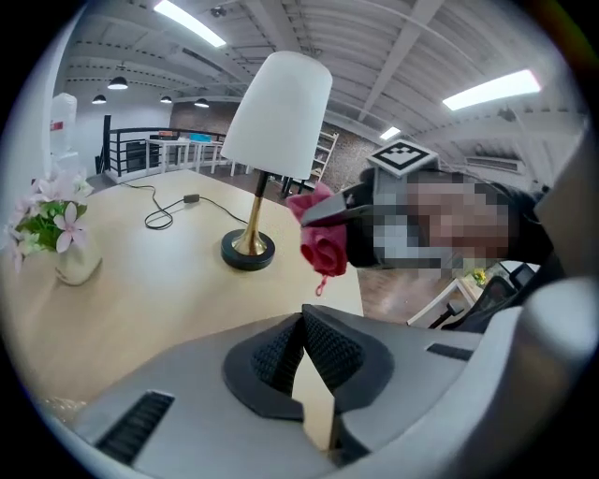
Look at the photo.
Input: what is distance of the surface at x=343, y=329 to the camera
[inches]
Output: 2.7 inches
Input: what is distance of the wide shade seen at x=278, y=112 to the camera
[inches]
Output: 5.5 inches
Input: what is distance of the surface at x=356, y=210 to the camera
[inches]
Output: 6.0 inches
Input: what is distance of the thin stem seen at x=255, y=211 to the camera
[inches]
Output: 11.0 inches
Input: what is distance of the surface at x=272, y=187 to the camera
[inches]
Output: 140.4 inches
Input: what is distance of the surface at x=412, y=138 to the camera
[inches]
Output: 111.6 inches
Input: The surface at x=412, y=251 and the surface at x=318, y=152: which one is nearer to the camera?
Output: the surface at x=412, y=251
